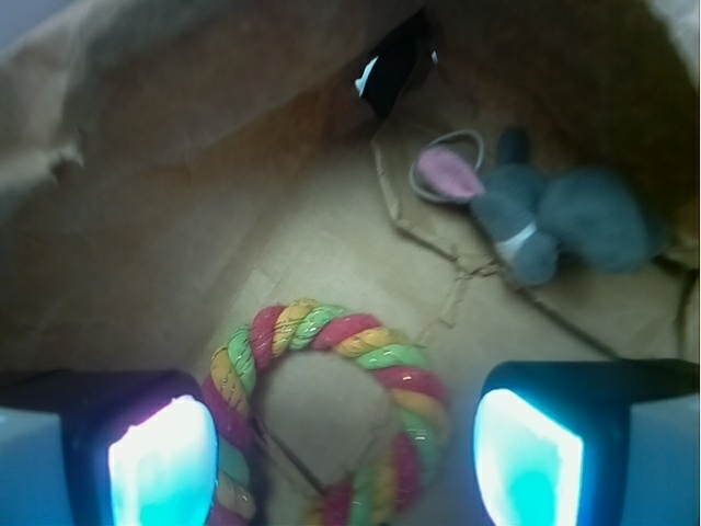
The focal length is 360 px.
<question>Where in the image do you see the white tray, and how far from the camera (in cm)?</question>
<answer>I don't see the white tray anywhere in the frame.</answer>
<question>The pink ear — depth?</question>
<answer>Approx. 13.1 cm</answer>
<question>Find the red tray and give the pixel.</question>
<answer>I don't see the red tray anywhere in the frame.</answer>
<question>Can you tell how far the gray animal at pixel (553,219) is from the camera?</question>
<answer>Approx. 11.1 cm</answer>
